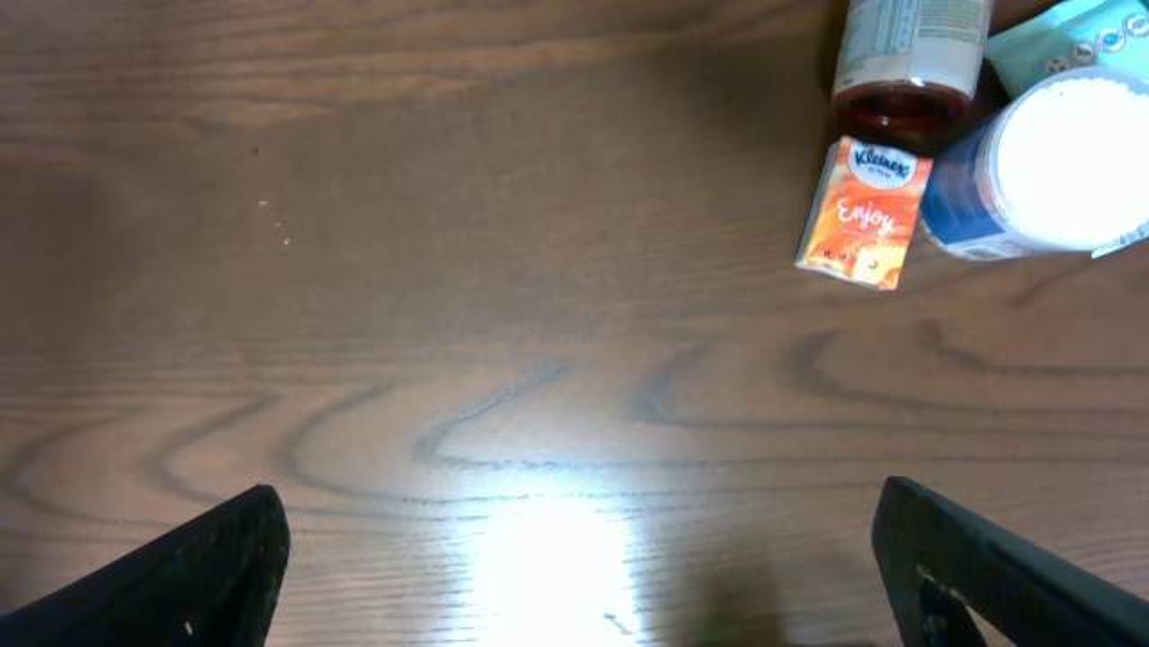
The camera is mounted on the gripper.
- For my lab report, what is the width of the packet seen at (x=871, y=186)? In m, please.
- About 0.052m, judging by the image.
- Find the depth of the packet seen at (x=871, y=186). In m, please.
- It's 0.310m away.
